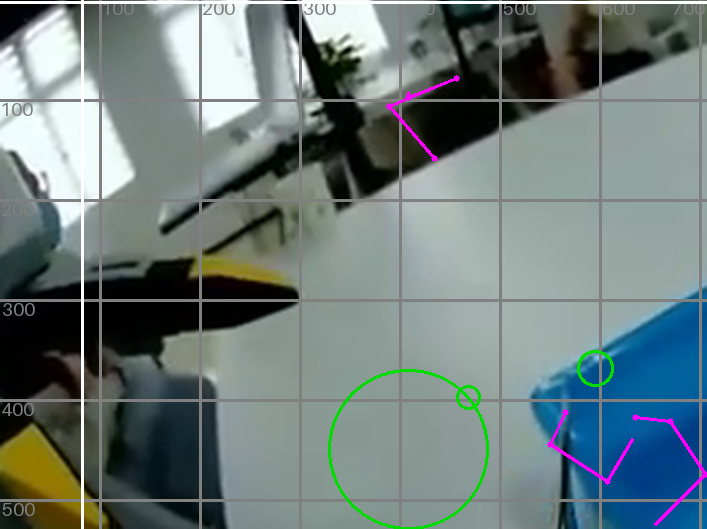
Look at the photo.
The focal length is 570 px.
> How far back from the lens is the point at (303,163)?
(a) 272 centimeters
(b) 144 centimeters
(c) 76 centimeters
c
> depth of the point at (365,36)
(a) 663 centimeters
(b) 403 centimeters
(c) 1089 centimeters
b
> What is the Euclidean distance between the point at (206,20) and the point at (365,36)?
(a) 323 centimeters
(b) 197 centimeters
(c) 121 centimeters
c
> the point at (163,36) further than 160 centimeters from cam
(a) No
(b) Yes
b
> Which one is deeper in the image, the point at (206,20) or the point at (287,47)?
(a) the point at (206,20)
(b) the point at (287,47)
a
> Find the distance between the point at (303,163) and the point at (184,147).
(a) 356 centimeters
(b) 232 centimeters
a
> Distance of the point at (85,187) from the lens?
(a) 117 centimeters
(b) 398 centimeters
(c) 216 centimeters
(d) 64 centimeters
b
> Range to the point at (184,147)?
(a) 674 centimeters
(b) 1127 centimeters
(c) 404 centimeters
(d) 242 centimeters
c
